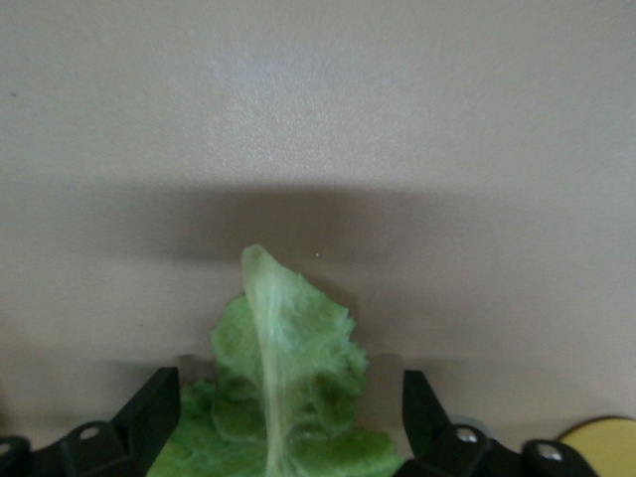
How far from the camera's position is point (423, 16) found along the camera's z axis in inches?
5.42

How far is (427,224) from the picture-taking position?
0.150 metres

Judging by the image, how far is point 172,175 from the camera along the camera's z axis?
14.4 cm

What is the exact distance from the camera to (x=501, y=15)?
138mm

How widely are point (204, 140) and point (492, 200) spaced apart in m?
0.112

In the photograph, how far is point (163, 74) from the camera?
0.452 feet

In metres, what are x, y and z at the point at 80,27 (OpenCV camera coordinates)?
(-0.084, -0.075, 0.134)

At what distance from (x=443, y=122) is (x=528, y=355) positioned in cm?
10.3

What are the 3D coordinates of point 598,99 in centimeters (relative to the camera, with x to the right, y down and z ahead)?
(10.6, -5.3, 14.5)

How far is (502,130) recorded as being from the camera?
5.72 inches

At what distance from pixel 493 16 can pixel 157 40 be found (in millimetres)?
121

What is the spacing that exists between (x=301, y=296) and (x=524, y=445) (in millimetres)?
78

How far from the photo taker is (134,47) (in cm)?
13.6

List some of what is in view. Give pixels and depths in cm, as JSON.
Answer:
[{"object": "leaf", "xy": [283, 389], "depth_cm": 13.5}]

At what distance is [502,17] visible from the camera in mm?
139
